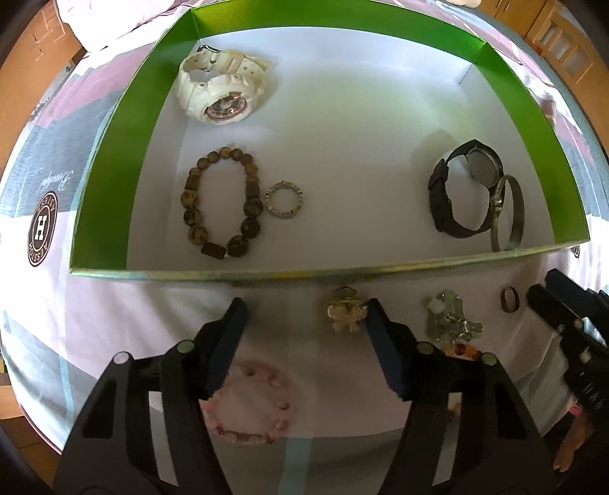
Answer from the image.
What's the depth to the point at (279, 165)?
13.9 cm
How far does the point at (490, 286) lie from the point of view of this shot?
12.6 cm
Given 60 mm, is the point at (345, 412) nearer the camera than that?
no
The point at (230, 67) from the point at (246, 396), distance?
22.0 cm
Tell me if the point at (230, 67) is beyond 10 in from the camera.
no
